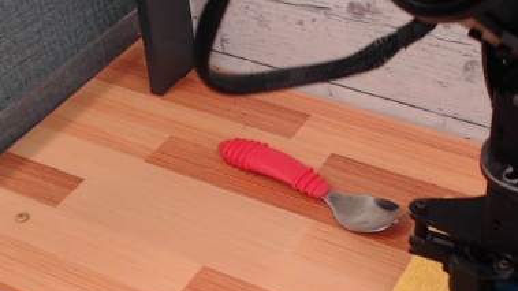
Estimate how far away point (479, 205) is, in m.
0.38
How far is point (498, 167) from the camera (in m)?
0.33
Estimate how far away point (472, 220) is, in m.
0.37
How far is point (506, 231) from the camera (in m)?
0.35
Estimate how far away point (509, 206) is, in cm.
34.0
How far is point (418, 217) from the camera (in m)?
0.38
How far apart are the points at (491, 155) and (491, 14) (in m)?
0.10
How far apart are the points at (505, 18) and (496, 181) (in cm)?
9.2
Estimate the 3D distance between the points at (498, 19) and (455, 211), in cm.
14.3
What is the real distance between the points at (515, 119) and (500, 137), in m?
0.01
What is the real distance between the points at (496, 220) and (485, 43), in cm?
8.1
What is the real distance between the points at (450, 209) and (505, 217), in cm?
3.6
